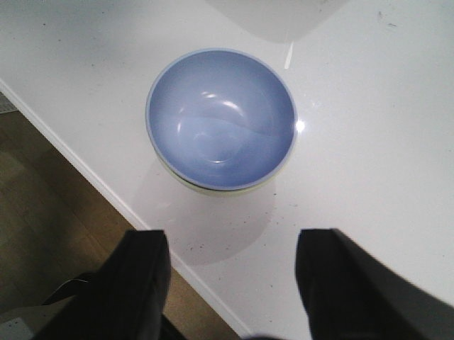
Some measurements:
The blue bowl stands eight centimetres high.
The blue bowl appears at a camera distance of thirty-seven centimetres.
